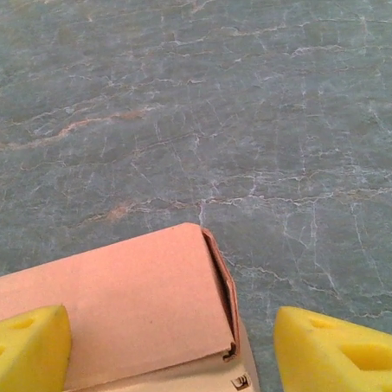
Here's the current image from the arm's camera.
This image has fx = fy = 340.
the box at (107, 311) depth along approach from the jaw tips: 6 millimetres
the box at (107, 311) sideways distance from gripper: left: 19 millimetres
